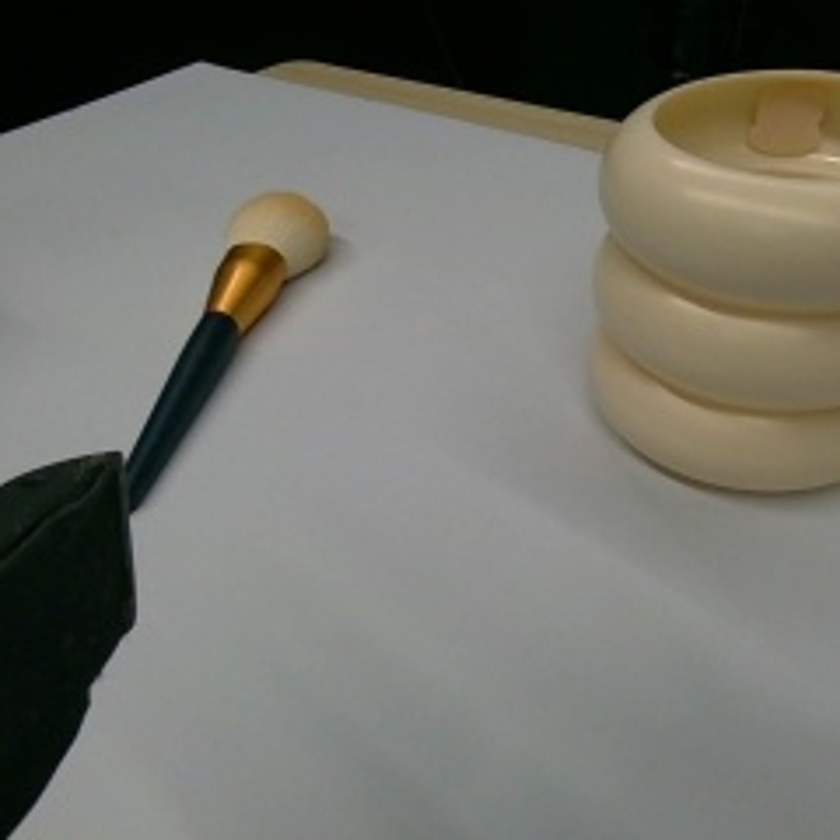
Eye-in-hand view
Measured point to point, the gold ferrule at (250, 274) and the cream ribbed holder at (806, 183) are 8.7 in apart.
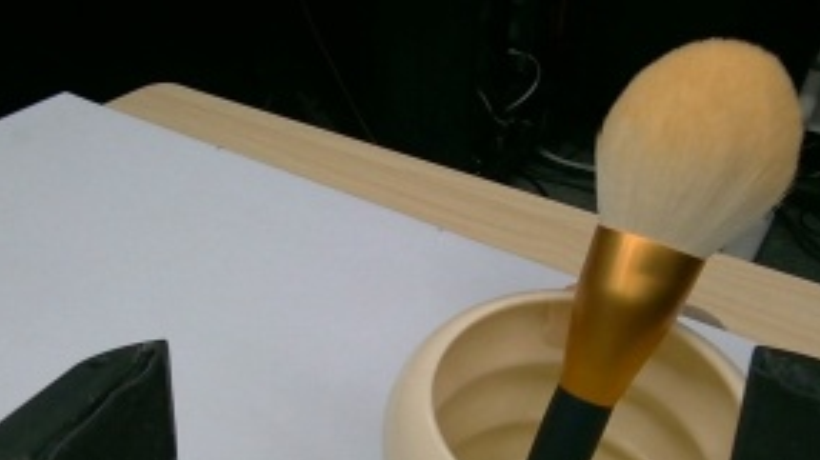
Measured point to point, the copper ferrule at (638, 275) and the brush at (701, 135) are 1.4 in apart.
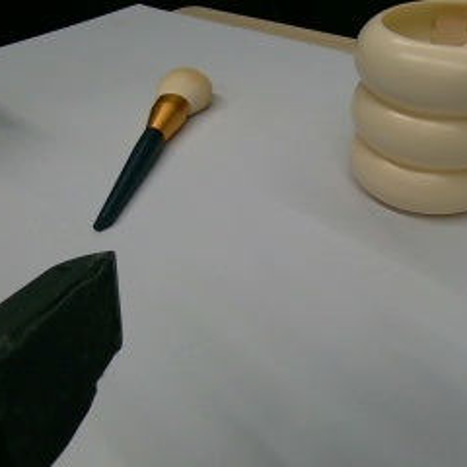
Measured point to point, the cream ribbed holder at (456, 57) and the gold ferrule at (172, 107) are 8.7 in apart.
